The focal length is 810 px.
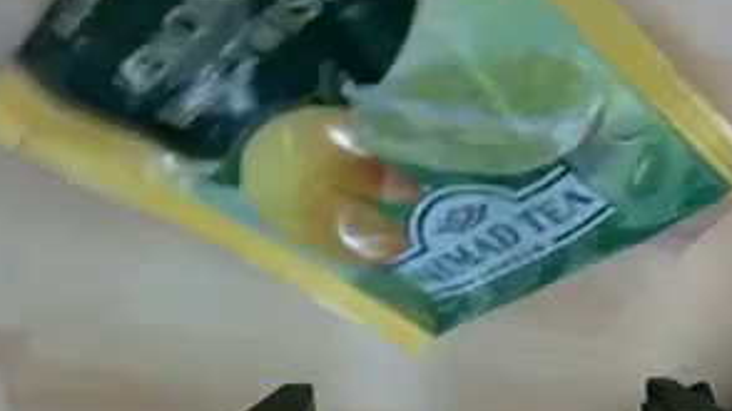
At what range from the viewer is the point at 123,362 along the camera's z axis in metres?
0.16

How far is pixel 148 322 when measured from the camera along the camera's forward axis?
145mm

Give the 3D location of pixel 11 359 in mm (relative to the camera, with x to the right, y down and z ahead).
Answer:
(-69, 30, 158)

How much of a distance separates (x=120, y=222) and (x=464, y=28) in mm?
61

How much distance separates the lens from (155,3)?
9.0 centimetres

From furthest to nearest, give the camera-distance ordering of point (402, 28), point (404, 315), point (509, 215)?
point (404, 315), point (509, 215), point (402, 28)

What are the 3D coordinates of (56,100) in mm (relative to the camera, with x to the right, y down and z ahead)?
(-37, -12, 102)

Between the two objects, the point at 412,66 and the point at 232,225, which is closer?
the point at 412,66

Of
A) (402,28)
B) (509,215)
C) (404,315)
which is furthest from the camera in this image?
(404,315)

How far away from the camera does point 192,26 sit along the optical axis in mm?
92

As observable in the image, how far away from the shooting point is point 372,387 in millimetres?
163

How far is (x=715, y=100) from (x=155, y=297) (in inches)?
3.66

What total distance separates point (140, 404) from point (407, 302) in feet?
0.24

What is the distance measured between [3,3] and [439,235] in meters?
0.06

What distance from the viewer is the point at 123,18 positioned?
0.300 feet

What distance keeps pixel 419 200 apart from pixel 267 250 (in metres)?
0.03

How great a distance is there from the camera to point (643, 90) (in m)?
0.10

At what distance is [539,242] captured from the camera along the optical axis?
116 mm

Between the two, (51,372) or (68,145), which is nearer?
(68,145)

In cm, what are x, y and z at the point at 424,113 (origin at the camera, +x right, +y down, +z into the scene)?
(0.7, -1.1, 10.0)

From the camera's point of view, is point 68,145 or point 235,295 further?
point 235,295

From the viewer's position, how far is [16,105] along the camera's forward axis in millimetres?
103

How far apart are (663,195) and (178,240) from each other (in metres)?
0.07
